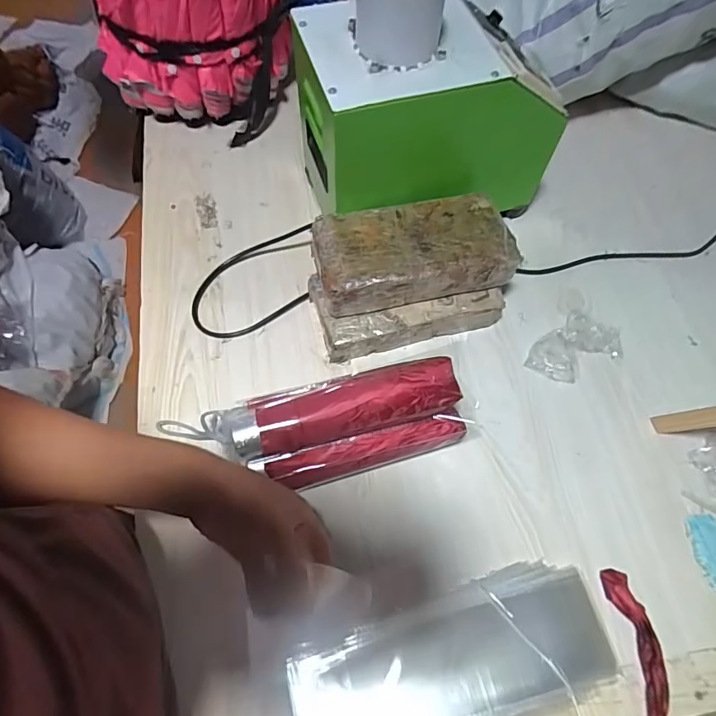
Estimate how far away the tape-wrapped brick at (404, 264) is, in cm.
58.0
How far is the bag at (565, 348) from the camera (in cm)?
60.2
